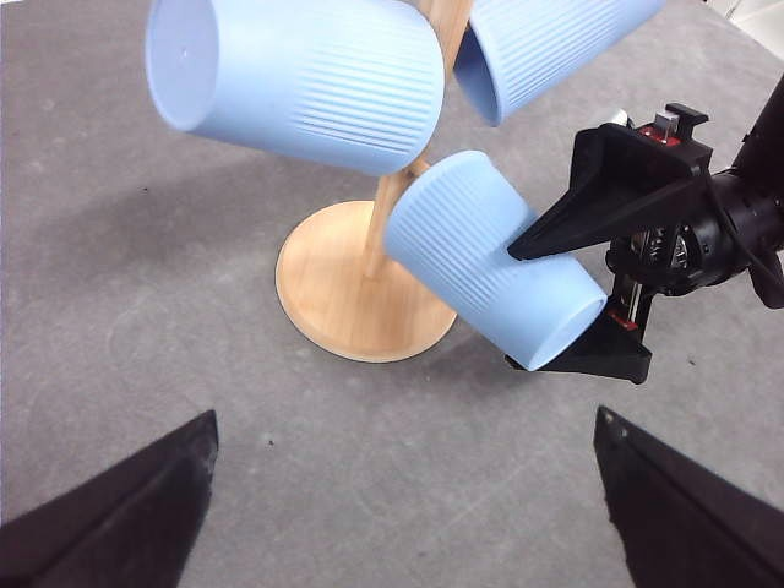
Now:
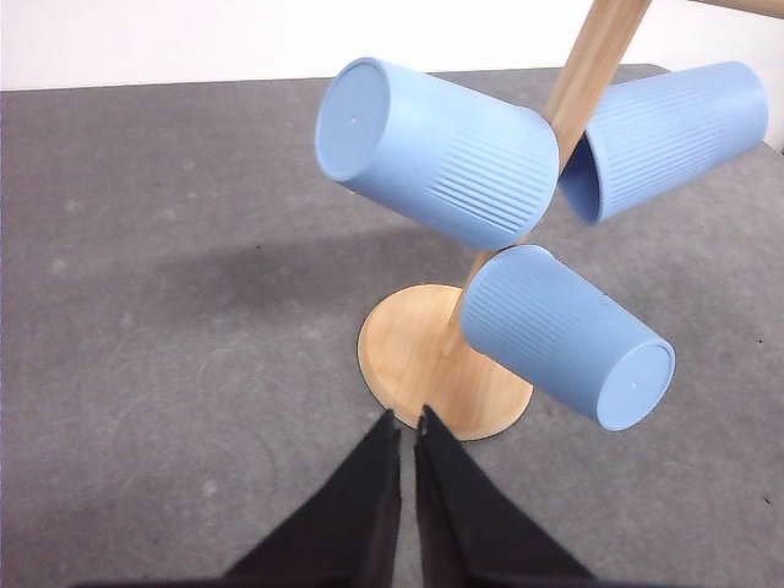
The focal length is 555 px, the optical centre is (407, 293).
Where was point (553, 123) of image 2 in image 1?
[430, 17]
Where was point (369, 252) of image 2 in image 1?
[273, 176]
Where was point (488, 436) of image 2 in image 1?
[423, 351]
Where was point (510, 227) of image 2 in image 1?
[401, 148]
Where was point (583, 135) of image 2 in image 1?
[468, 26]
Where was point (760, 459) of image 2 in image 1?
[683, 324]
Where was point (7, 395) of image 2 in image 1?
out of view
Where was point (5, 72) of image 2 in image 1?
out of view
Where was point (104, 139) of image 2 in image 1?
out of view
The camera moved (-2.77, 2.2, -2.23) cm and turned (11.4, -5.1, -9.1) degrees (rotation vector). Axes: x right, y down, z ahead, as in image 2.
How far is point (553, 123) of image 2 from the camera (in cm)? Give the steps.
Same point in image 1: (430, 17)
Lens distortion: small
Without the rotation = (430, 17) rotated by (-11.4, 5.1, 9.1) degrees = (509, 152)
Shift in x = 509 - 553 = -44 px
Pixels from centre = 509 - 407 = 102 px
Depth = (focal length × move right - pixels from centre × move ahead) / shift = (555 × (-2.77) - 102 × (-2.23)) / (-44) = (-1537.35 - (-227.46)) / (-44) = -1309.89 / (-44) = 29.8 cm
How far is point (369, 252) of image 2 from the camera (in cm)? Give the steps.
Same point in image 1: (273, 176)
Lens distortion: small
Without the rotation = (273, 176) rotated by (-11.4, 5.1, 9.1) degrees = (338, 274)
Shift in x = 338 - 369 = -31 px
Pixels from centre = 338 - 407 = -69 px
Depth = (focal length × move right - pixels from centre × move ahead) / shift = (555 × (-2.77) - (-69) × (-2.23)) / (-31) = (-1537.35 - 153.87) / (-31) = -1691.22 / (-31) = 54.6 cm
